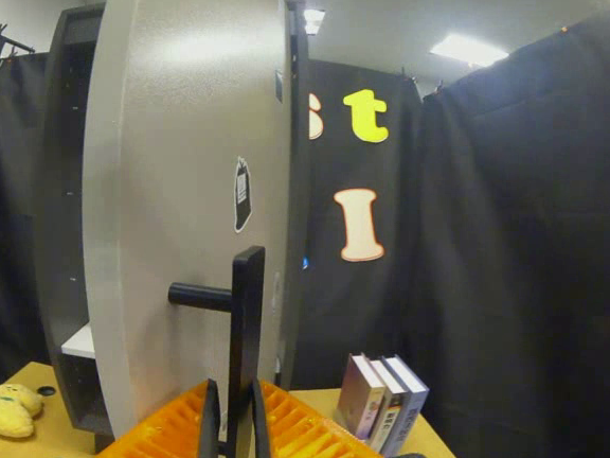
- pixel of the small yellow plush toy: (x=10, y=410)
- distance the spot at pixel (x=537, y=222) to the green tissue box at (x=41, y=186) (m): No green tissue box visible.
